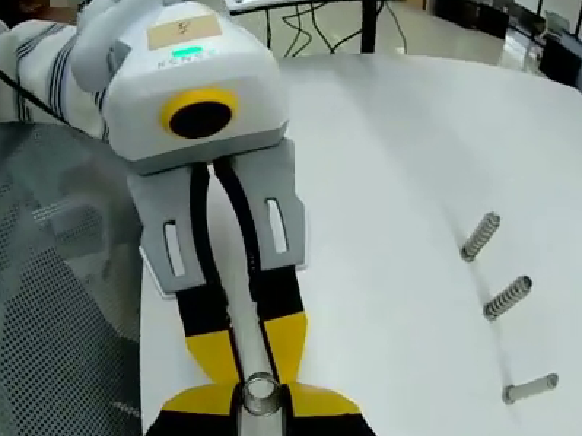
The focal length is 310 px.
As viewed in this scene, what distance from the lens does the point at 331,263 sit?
0.257 meters

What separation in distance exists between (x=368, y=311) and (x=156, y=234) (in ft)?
0.557

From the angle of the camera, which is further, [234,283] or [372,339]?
[234,283]

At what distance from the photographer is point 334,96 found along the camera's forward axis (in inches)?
16.77

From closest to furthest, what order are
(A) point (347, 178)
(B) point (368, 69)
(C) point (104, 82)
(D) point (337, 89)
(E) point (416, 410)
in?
(C) point (104, 82), (E) point (416, 410), (A) point (347, 178), (D) point (337, 89), (B) point (368, 69)

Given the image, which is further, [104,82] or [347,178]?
[347,178]

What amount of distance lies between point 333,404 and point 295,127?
338 millimetres

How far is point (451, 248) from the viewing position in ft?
0.869

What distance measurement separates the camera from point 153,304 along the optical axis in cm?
23.4

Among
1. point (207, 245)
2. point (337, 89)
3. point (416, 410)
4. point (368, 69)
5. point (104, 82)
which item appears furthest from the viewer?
point (368, 69)

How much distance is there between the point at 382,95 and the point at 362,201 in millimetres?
229

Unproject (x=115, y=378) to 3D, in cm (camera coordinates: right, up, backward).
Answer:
(-14.6, -13.4, -20.4)

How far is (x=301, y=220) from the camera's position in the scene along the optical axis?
0.147 m

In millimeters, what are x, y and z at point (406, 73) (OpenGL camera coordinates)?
(213, 265, -492)

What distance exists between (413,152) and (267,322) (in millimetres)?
295

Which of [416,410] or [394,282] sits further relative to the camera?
[394,282]

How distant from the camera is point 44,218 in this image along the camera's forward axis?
20.2 centimetres

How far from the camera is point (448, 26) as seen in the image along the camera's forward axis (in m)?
3.348

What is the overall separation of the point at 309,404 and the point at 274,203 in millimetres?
94

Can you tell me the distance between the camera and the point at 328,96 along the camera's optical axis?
0.425 m

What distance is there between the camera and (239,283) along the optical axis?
0.807 ft

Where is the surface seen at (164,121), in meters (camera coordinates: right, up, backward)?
(-0.043, 0.034, -0.096)

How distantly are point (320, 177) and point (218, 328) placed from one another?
22.1cm
